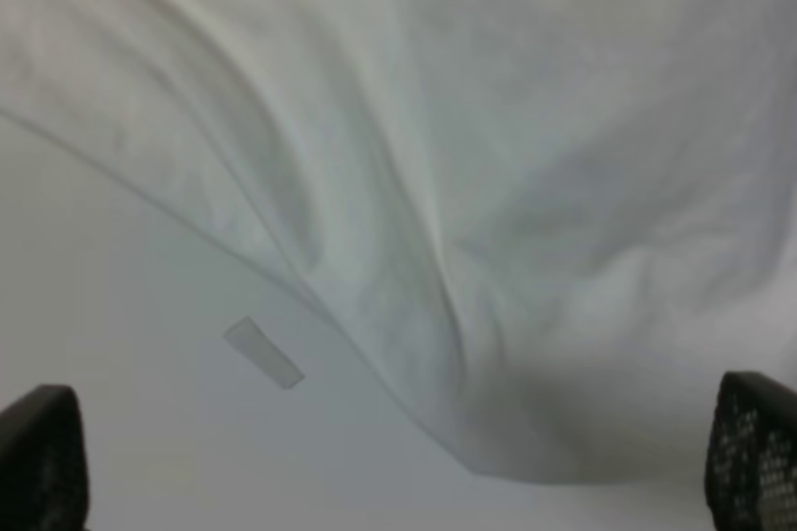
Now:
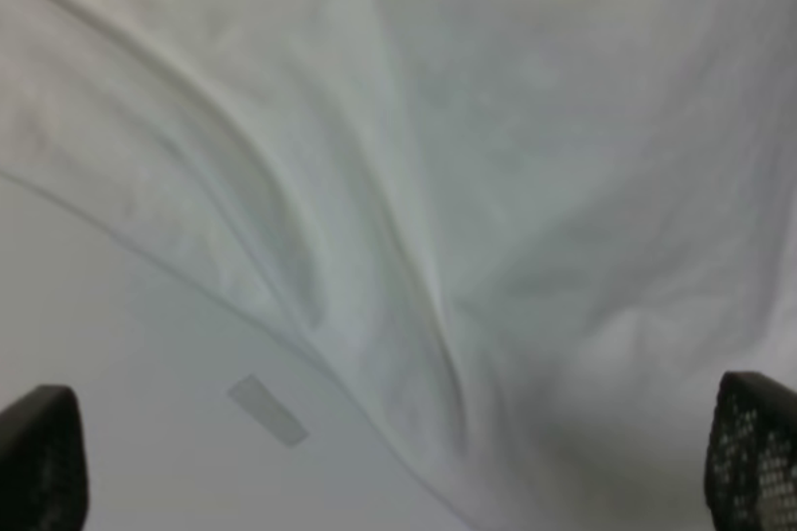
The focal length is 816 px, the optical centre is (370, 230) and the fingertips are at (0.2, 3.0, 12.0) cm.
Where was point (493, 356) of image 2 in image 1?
[493, 298]
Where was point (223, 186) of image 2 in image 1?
[217, 120]
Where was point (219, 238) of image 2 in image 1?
[212, 175]
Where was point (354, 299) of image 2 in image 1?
[352, 238]
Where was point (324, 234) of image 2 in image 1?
[321, 171]
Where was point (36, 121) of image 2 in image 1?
[28, 54]
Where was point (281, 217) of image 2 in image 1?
[277, 153]
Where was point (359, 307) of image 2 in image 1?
[357, 247]
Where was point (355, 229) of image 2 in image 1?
[353, 166]
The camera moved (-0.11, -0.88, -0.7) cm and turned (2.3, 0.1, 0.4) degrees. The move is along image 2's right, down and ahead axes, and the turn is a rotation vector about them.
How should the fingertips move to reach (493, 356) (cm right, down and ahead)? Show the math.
Same point in image 1: (493, 298)
Lens distortion: small
With the camera's turn undone = (493, 298) rotated by (-2.3, -0.1, -0.4) degrees = (493, 330)
Shift in y = 330 - 356 = -26 px
Pixels from centre = 330 - 230 = 100 px
Depth = (focal length * move down - pixels from centre * move ahead) / shift = (816 * (-0.88) - 100 * (-0.7)) / (-26) = (-718.08 - (-70)) / (-26) = -648.08 / (-26) = 24.9 cm
Right of the camera = (x - centre x) * depth / focal length = (493 - 370) * 24.9 / 816 = 3.8 cm
Down from the camera = (y - centre y) * depth / focal length = (356 - 230) * 24.9 / 816 = 3.8 cm
From the fingertips = (right, down, depth) - fingertips = (3.8, 3.8, 24.9) - (0.2, 3.0, 12.0) = (3.6, 0.8, 12.9) cm
Between the fingers? no
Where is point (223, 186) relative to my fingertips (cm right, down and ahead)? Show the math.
Same point in image 1: (217, 120)
Lens distortion: small
With the camera's turn undone = (217, 120) rotated by (-2.3, -0.1, -0.4) degrees = (216, 154)
Shift in y = 154 - 186 = -32 px
Pixels from centre = 154 - 230 = -76 px
Depth = (focal length * move down - pixels from centre * move ahead) / shift = (816 * (-0.88) - (-76) * (-0.7)) / (-32) = (-718.08 - 53.2) / (-32) = -771.28 / (-32) = 24.1 cm
Right of the camera = (x - centre x) * depth / focal length = (223 - 370) * 24.1 / 816 = -4.3 cm
Down from the camera = (y - centre y) * depth / focal length = (186 - 230) * 24.1 / 816 = -1.3 cm
From the fingertips = (right, down, depth) - fingertips = (-4.3, -1.3, 24.1) - (0.2, 3.0, 12.0) = (-4.5, -4.3, 12.1) cm
Between the fingers? no
